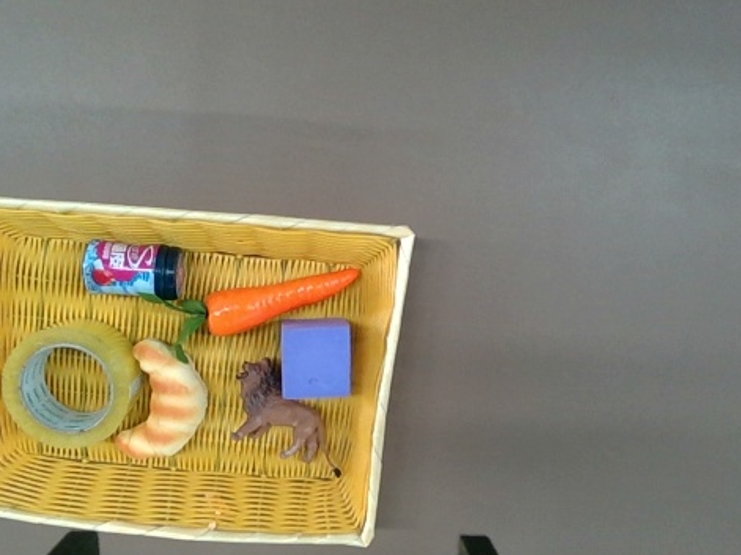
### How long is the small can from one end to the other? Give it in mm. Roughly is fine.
84

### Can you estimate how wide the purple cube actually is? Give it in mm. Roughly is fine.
58

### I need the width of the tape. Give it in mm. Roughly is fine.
119

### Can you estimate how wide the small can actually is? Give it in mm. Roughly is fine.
42

